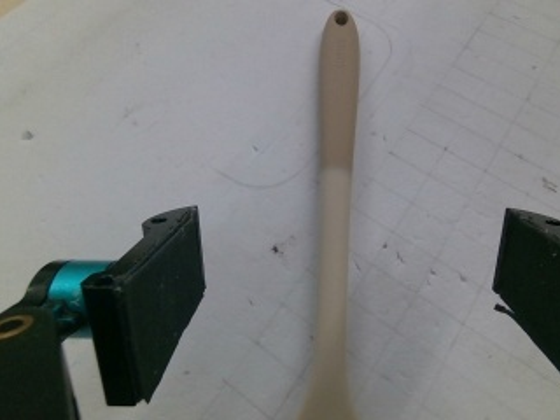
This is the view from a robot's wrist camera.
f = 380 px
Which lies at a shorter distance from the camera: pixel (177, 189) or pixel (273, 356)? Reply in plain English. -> It's pixel (273, 356).
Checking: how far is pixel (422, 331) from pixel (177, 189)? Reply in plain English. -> They're about 5.5 in apart.
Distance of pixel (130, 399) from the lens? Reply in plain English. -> 2.8 in.
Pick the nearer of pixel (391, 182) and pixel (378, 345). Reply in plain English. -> That would be pixel (378, 345).
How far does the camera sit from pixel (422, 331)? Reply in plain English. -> Looks like 6.4 in.
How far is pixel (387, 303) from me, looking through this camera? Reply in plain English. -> Roughly 6.7 in from the viewpoint.
